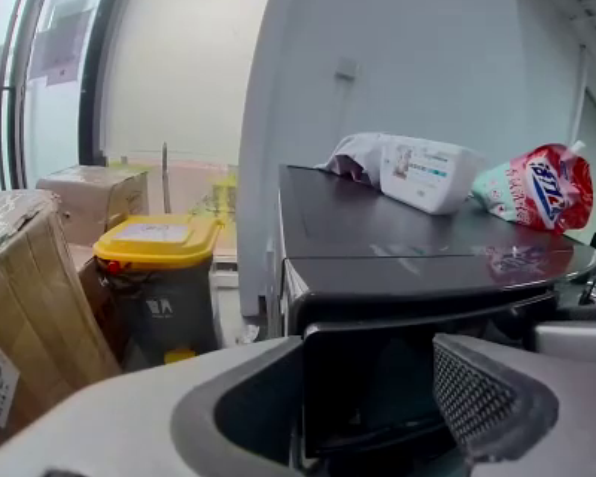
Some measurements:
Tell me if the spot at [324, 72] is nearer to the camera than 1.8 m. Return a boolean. true
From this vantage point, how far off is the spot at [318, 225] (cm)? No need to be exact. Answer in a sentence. Relative to the camera, the spot at [318, 225] sits at a depth of 17 cm.
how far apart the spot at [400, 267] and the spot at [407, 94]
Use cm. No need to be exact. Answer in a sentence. The distance separating the spot at [400, 267] and the spot at [407, 94] is roughly 105 cm.
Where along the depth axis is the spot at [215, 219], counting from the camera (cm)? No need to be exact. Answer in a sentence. The z-distance from the camera to the spot at [215, 219] is 95 cm.
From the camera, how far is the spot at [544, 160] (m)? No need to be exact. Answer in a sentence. In camera coordinates, the spot at [544, 160] has a depth of 0.25 m.
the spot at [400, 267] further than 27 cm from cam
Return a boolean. false
